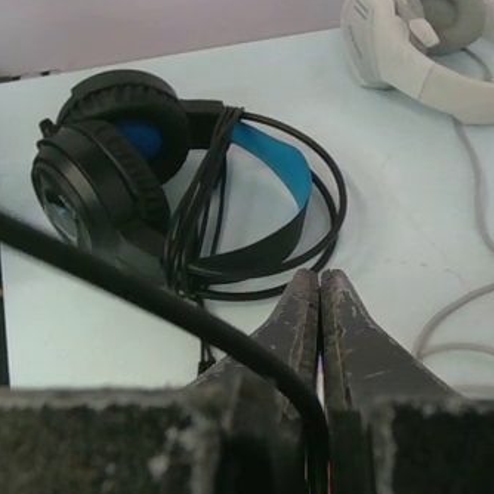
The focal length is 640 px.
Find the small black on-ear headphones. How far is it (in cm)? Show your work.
Position in the image: (122, 136)
Endpoints: (41, 138), (334, 245)
Span in pixels = √((334 - 41)² + (245 - 138)²) = 312 px
Physical span ≈ 20.9 cm
Distance from the camera = focal length · physical span / span in pixels = 640 · 20.9 / 312 = 42.9 cm
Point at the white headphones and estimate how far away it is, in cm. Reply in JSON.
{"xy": [419, 14], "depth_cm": 58.6}
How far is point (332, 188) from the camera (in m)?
0.54
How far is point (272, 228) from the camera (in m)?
0.50
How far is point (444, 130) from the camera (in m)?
0.60
